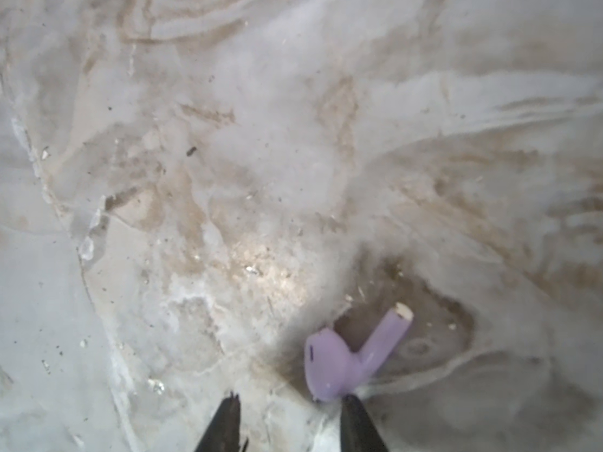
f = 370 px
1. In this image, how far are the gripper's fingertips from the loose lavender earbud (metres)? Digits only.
0.017
